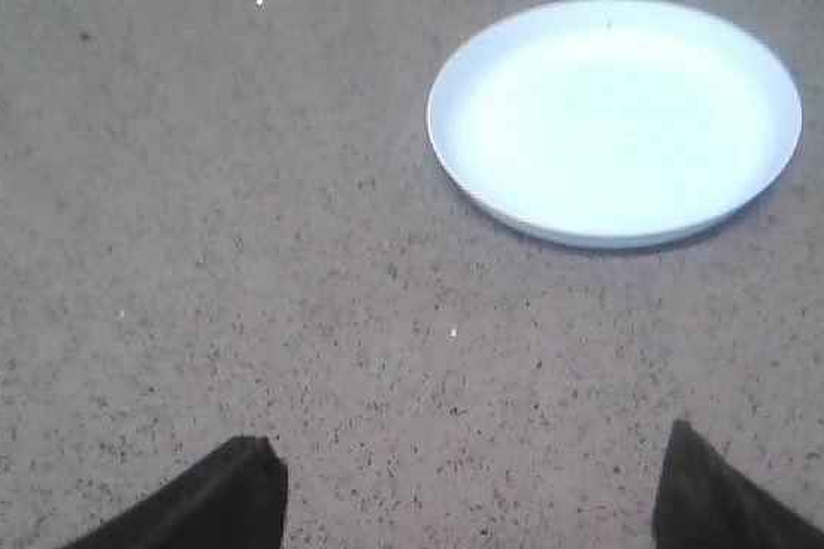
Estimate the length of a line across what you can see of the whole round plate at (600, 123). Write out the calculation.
Actual size ~ 17.8 cm
Opposite edges: (429, 123), (800, 123)
Size in the image = 800 - 429 = 371 px
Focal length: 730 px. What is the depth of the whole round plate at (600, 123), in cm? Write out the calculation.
Depth = focal length * actual size / size in the image = 730 * 17.8 / 371 = 35.0 cm
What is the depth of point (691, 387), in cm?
29.4
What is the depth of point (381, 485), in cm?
28.0
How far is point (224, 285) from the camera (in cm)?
34.2
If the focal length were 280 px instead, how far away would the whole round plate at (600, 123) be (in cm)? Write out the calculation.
Depth = focal length * actual size / size in the image = 280 * 17.8 / 371 = 13.4 cm
